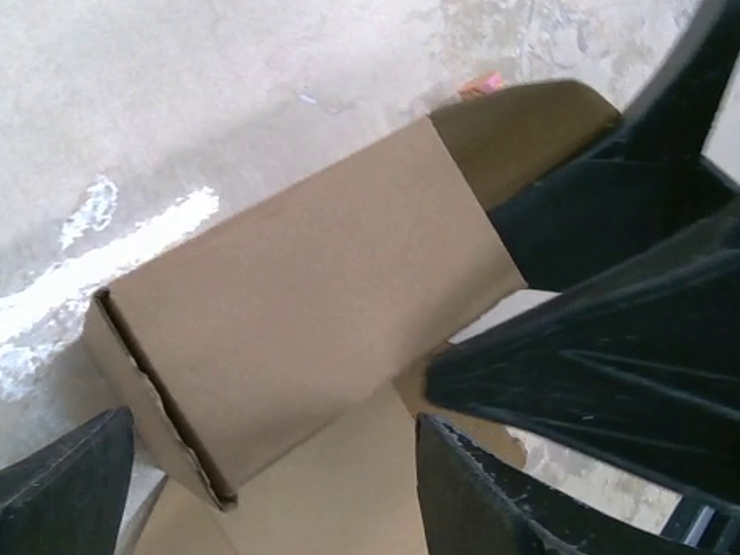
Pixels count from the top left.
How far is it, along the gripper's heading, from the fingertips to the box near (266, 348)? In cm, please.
about 1.9 centimeters
